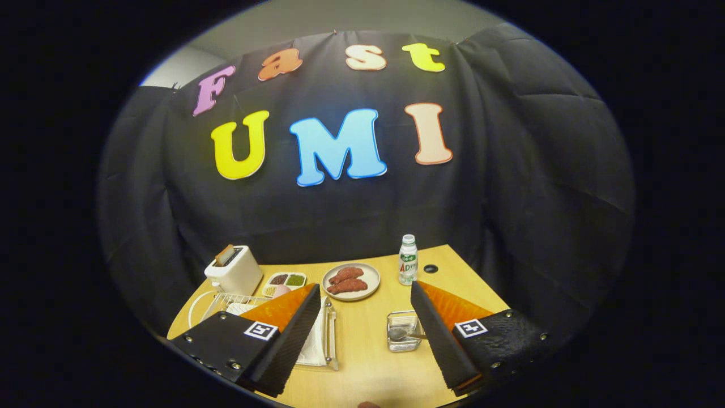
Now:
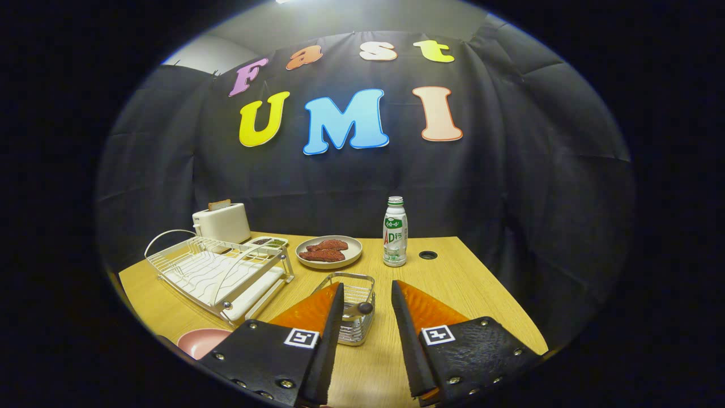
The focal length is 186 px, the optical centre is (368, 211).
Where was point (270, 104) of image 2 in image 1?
[247, 127]
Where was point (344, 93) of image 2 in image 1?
[332, 113]
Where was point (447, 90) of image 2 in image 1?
[439, 108]
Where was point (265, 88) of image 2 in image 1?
[237, 105]
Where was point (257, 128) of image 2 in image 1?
[237, 157]
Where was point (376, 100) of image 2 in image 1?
[371, 122]
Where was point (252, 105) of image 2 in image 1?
[225, 128]
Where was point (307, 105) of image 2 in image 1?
[292, 128]
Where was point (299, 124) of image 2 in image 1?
[286, 151]
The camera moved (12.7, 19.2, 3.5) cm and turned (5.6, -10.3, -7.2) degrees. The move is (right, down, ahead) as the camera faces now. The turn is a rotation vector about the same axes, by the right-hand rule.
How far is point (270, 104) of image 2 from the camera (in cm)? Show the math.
In image 1: (247, 127)
Lens distortion: too large to triangulate
Depth ≈ 66.0 cm
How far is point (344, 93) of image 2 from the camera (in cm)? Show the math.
In image 1: (332, 113)
Lens distortion: too large to triangulate
Depth ≈ 62.4 cm
